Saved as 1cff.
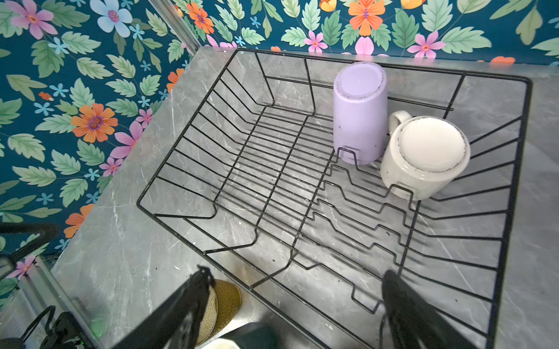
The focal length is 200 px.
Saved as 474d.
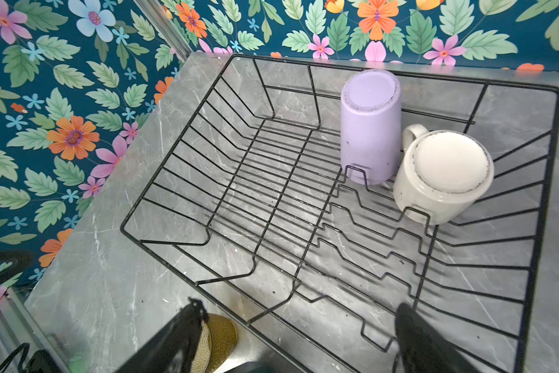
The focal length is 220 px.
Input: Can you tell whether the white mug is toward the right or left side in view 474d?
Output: right
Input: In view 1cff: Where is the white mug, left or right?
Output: right
